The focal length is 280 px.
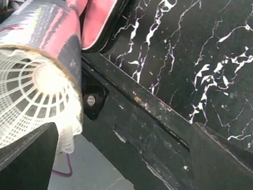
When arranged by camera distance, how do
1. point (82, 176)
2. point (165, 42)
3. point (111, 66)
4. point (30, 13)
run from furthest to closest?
point (82, 176) > point (111, 66) > point (165, 42) > point (30, 13)

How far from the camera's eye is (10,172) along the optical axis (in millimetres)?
90

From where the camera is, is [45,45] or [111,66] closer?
[45,45]

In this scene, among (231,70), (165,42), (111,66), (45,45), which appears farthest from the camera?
(111,66)

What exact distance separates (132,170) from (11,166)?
39.9 cm

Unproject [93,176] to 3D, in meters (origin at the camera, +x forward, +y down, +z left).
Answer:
(0.543, 0.157, 0.063)

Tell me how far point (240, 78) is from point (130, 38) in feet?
0.638

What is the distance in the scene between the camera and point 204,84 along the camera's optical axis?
1.265ft

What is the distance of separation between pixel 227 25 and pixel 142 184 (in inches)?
10.89

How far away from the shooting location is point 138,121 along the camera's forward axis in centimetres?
47.0

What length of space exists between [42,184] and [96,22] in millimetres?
407

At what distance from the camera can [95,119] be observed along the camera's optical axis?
53.2cm

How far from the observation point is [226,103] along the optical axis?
36.6 cm

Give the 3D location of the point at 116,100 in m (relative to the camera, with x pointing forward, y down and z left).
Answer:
(0.501, 0.009, 0.018)

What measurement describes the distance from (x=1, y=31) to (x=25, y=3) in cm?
12.8

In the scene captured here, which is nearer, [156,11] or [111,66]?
[156,11]

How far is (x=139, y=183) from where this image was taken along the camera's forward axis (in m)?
0.465

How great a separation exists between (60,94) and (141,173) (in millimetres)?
340

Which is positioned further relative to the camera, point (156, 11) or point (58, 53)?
point (156, 11)

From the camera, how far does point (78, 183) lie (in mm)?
575

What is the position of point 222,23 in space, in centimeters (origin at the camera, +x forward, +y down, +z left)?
(36.5, -9.3, -12.5)

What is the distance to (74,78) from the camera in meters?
0.136

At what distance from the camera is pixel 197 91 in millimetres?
393
